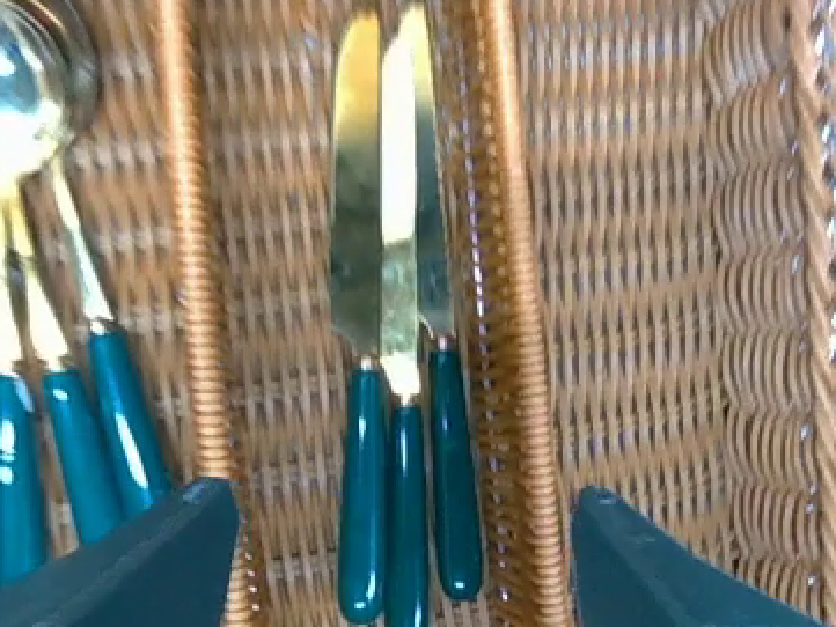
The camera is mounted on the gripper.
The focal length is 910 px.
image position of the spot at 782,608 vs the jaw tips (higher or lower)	lower
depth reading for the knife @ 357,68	10.8 inches
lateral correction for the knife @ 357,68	0.7 inches to the left
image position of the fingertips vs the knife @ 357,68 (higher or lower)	lower
